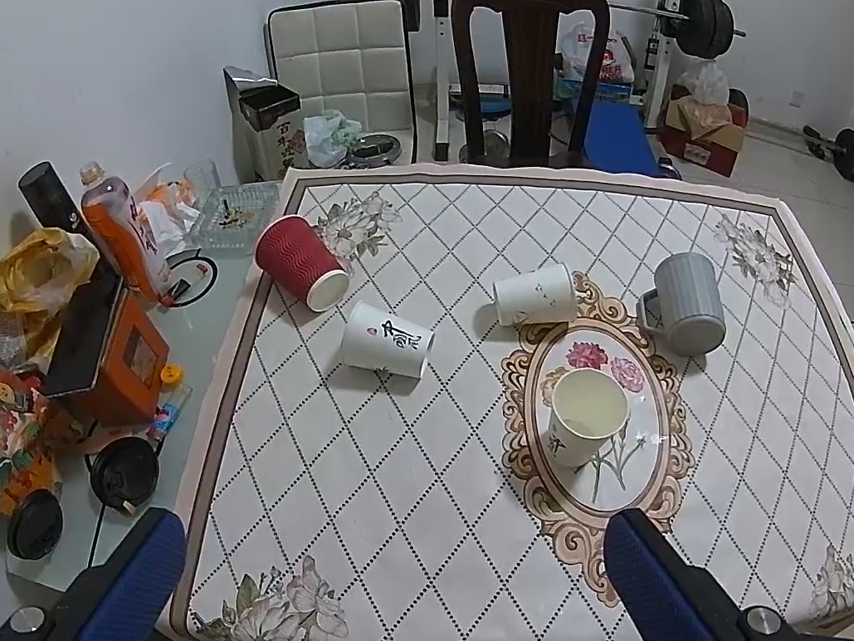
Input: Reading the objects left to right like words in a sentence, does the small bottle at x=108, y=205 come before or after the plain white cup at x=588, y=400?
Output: before
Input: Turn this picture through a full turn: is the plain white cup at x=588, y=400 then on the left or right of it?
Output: right
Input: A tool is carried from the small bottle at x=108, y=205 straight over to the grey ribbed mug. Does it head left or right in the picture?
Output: right
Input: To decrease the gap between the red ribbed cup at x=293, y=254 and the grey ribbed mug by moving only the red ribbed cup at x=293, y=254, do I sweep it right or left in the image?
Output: right
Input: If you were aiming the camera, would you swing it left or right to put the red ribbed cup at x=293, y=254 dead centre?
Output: left
